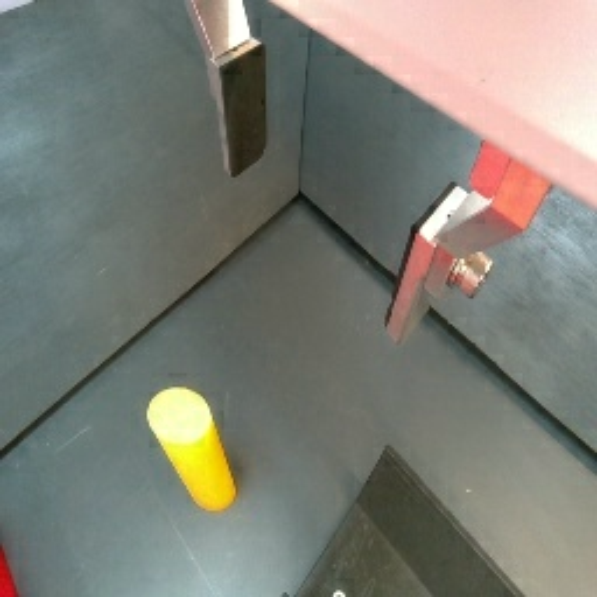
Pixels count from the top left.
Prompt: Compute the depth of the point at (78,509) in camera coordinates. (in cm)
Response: 26.4 cm or so.

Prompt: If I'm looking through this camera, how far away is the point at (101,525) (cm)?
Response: 25.9 cm.

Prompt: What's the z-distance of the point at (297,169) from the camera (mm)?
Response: It's roughly 407 mm from the lens.

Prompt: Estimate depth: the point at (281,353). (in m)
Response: About 0.325 m.

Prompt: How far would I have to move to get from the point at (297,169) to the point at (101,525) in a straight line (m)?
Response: My estimate is 0.309 m.

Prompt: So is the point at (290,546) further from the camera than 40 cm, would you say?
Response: No

